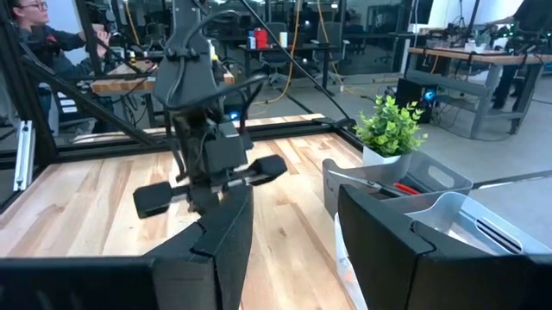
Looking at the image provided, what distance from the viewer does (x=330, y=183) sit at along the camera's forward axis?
458 millimetres

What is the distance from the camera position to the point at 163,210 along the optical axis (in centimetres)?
34.3

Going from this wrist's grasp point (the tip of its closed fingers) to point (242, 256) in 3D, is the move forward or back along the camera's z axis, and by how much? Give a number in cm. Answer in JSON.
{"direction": "back", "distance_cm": 2.2}

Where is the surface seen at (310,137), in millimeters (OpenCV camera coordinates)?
(102, -45, 787)

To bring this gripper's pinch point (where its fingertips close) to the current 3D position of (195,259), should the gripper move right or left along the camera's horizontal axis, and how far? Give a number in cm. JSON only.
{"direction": "left", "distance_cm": 2.6}

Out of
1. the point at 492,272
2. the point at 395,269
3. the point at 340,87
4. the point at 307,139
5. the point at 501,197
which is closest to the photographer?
the point at 492,272

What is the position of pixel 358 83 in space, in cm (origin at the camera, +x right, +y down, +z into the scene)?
(150.0, -125.7, 501.0)

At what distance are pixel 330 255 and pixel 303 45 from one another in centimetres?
465.0

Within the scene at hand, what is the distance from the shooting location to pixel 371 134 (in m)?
0.521

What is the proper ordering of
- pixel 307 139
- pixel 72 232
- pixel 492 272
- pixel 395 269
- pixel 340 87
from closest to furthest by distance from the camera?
pixel 492 272 < pixel 395 269 < pixel 72 232 < pixel 307 139 < pixel 340 87

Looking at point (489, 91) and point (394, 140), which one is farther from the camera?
point (489, 91)

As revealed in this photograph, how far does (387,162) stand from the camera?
0.504m

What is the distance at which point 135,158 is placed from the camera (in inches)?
26.30

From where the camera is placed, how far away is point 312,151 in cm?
70.8

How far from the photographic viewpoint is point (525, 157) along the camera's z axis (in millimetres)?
2589

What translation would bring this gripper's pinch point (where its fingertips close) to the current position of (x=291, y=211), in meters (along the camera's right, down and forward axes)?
(0.019, 0.081, 0.371)

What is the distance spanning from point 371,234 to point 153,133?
80.4 centimetres

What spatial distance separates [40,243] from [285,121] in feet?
2.110

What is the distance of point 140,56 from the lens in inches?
82.50

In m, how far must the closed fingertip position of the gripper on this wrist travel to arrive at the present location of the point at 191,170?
0.225

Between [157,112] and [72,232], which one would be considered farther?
[157,112]

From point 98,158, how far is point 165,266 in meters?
0.746

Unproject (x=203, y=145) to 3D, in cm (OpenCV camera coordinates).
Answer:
(-7.3, -0.7, 28.8)

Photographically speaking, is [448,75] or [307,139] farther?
[448,75]

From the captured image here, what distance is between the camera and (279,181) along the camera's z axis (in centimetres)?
57.4

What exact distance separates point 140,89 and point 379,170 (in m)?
1.527

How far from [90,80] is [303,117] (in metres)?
1.380
